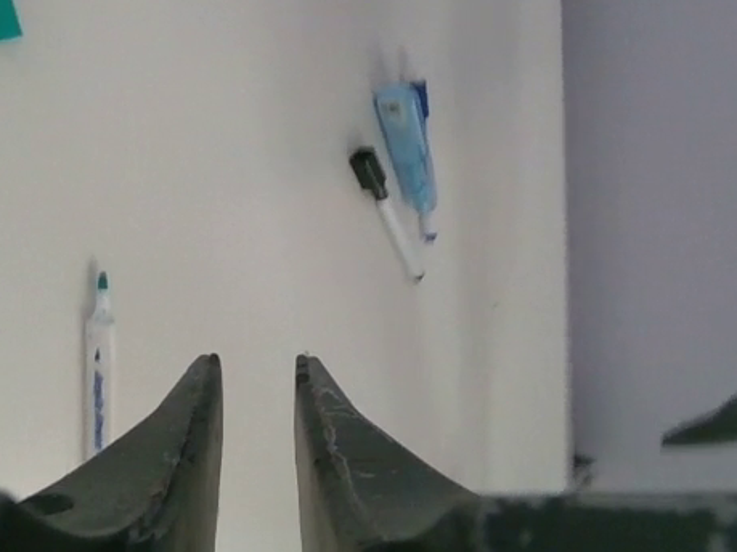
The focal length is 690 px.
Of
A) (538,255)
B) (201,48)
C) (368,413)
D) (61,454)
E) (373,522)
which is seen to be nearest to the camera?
(373,522)

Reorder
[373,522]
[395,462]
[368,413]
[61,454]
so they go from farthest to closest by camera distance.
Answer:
[368,413]
[61,454]
[395,462]
[373,522]

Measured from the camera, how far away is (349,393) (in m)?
0.42

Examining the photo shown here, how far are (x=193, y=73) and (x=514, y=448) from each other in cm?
46.4

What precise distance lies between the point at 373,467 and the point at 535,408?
615 millimetres

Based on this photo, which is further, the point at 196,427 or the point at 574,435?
the point at 574,435

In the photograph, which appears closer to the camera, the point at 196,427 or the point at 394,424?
the point at 196,427

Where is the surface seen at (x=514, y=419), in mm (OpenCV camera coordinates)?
(126, 127, 633)

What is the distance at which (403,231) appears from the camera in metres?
0.45

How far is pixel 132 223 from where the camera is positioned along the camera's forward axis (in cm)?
28.2

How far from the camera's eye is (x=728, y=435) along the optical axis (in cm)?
30.8

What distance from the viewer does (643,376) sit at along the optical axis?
0.77 metres

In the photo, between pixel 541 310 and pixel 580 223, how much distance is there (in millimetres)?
139

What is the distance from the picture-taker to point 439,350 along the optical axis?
1.673 feet

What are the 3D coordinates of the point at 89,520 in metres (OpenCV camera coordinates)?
(-0.028, 0.024, 0.065)

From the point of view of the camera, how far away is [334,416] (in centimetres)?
10.6

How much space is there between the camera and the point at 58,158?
251 mm

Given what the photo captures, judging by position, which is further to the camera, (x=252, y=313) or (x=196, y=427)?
(x=252, y=313)

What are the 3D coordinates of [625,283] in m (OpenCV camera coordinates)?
(0.257, 0.008, 0.749)

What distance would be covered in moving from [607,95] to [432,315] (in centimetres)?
34.2

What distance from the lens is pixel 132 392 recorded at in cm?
28.8

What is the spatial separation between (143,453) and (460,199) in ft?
1.47

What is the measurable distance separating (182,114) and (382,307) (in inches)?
7.63
